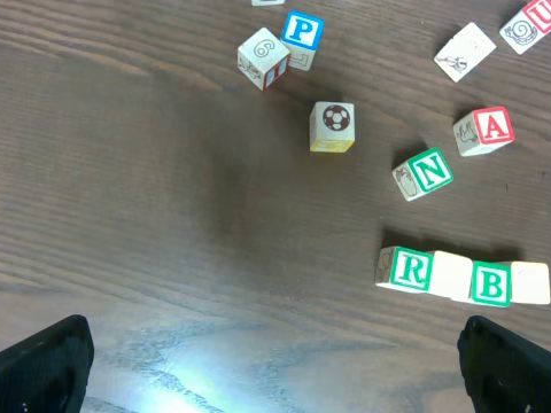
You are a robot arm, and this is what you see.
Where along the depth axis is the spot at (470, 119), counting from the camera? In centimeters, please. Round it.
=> It's roughly 30 centimeters from the lens.
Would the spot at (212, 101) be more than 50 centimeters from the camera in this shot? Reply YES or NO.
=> NO
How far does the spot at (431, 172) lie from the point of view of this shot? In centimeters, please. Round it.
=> The spot at (431, 172) sits about 28 centimeters away.
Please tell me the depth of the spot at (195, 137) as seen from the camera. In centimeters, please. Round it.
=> Roughly 30 centimeters.
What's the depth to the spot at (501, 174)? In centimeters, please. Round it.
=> I'd say 32 centimeters.
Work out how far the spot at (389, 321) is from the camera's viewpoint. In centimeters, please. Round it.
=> About 29 centimeters.
